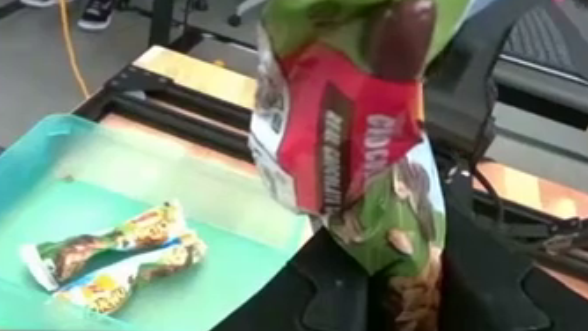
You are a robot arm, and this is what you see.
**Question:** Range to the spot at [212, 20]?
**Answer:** 3018 millimetres from the camera.

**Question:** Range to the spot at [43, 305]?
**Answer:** 398 millimetres from the camera.

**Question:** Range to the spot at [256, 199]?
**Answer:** 558 millimetres from the camera.

